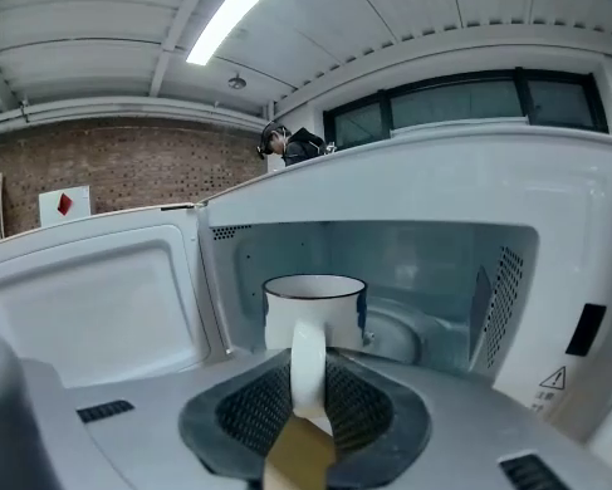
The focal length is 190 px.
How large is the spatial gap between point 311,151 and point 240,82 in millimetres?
1525

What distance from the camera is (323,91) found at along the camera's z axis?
2.202 metres

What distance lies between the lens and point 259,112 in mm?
2946

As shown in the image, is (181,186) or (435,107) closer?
(435,107)

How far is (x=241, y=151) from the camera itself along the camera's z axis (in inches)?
115.63

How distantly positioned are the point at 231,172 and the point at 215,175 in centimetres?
27.9

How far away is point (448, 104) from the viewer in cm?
166.1

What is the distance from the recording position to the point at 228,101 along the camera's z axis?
2.496 metres

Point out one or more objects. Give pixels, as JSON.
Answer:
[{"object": "cup", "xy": [314, 302]}, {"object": "microwave", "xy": [503, 289]}]

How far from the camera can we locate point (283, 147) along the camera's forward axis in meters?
1.220

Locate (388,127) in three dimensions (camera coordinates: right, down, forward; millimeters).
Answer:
(1064, -1535, 2150)

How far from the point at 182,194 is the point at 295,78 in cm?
223.1

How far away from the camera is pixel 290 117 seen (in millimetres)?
2773

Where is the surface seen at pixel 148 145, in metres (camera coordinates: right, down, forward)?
(-2.053, -1.323, 1.944)

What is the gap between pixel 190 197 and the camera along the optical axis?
8.010 ft

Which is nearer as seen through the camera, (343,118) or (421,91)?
(421,91)

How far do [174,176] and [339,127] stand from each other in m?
2.498
